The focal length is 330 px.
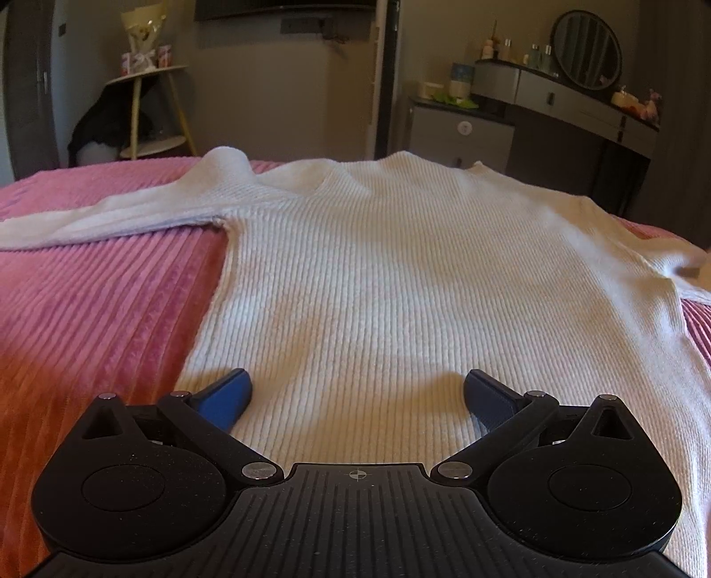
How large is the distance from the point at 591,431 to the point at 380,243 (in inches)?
8.13

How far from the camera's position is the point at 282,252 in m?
0.226

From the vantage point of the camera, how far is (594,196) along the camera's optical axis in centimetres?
145.1

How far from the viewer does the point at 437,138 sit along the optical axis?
44.11 inches

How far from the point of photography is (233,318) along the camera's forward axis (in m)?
0.177

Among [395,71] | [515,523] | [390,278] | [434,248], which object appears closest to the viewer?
[515,523]

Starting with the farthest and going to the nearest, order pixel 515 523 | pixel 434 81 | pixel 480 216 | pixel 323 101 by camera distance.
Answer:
pixel 323 101 → pixel 434 81 → pixel 480 216 → pixel 515 523

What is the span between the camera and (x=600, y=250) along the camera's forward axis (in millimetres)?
282

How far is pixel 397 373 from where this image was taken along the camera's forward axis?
0.157m

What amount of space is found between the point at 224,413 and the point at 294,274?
0.110 m

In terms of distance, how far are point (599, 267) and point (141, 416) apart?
353 mm

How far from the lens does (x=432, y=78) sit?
127.4cm

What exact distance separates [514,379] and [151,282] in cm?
23.3

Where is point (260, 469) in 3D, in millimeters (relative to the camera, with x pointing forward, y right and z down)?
(62, -20, 38)

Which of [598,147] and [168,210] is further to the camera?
[598,147]

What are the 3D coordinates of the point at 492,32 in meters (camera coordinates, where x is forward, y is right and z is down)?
(1.077, 0.636, -1.207)

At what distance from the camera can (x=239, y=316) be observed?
0.583 ft

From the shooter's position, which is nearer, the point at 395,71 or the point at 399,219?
the point at 399,219

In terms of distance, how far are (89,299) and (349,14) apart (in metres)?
1.691

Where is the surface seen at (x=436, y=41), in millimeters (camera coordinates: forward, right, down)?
(1162, 374, -1158)

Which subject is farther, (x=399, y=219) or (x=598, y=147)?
(x=598, y=147)

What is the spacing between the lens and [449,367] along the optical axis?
16.1 centimetres

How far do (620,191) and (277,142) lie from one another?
1.843 metres
